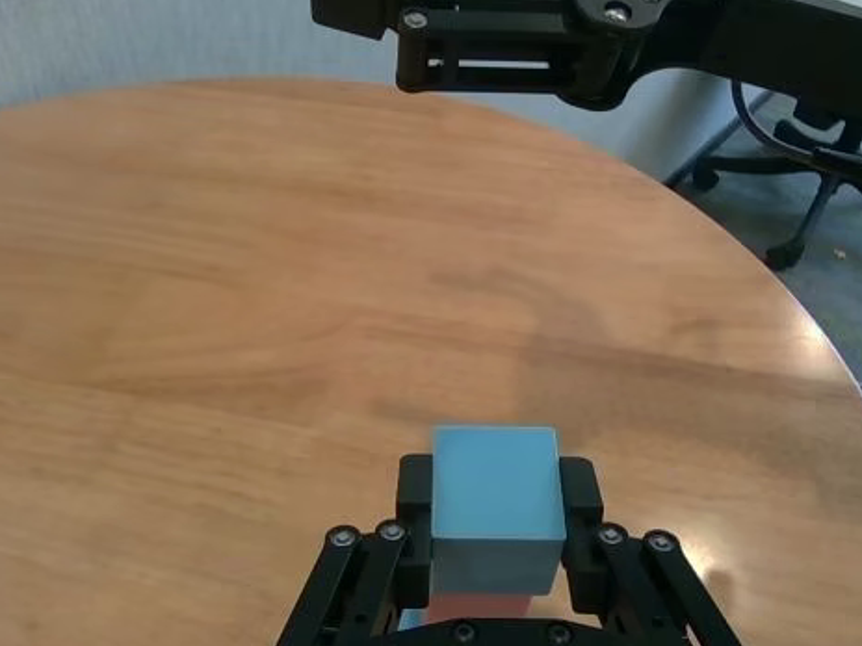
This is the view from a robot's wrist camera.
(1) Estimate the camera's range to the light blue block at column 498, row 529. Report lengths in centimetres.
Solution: Close to 15.9 cm.
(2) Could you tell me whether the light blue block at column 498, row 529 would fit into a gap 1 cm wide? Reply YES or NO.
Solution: NO.
